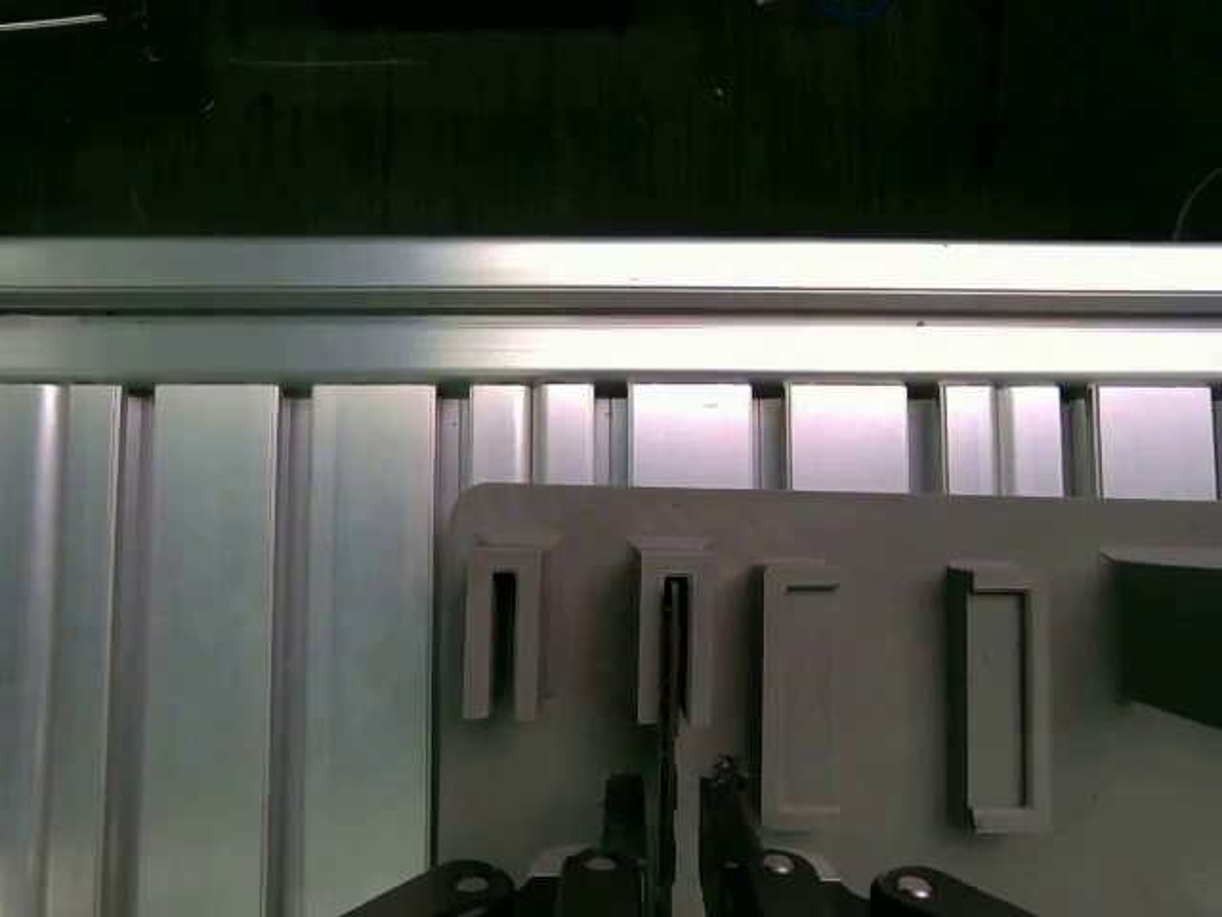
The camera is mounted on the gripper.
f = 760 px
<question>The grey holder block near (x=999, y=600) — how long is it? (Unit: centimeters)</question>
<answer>5.9</answer>
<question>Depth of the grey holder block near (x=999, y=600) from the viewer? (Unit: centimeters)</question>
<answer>17.3</answer>
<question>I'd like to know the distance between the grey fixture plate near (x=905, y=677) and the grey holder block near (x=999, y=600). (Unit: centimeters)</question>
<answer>2.8</answer>
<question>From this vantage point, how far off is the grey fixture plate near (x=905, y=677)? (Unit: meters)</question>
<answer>0.180</answer>
